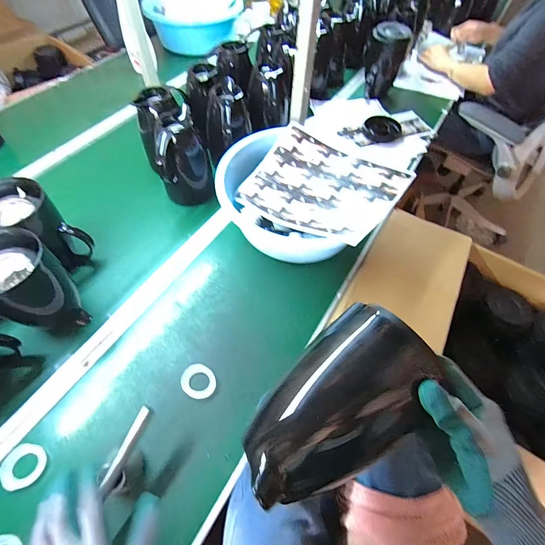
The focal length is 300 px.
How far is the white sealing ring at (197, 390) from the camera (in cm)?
55.6
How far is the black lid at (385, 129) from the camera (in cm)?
101.4
